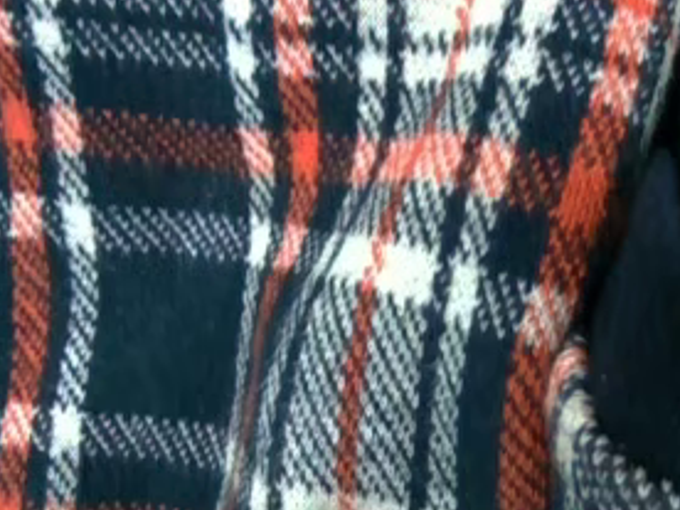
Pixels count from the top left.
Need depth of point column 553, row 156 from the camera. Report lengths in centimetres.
The camera is 8.1 centimetres from point column 553, row 156.
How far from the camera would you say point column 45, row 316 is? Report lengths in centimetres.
Its depth is about 11.2 centimetres.
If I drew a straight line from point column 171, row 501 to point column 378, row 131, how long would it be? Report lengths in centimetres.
I'd say 5.7 centimetres.
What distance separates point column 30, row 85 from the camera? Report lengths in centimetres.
It's roughly 10.5 centimetres from the lens.
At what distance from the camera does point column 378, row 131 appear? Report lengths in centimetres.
Its depth is about 9.5 centimetres.
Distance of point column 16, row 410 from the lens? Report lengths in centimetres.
11.3 centimetres or so.
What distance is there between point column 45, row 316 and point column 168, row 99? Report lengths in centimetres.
The distance is about 3.3 centimetres.
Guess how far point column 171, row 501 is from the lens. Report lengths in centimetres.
Looks like 11.1 centimetres.
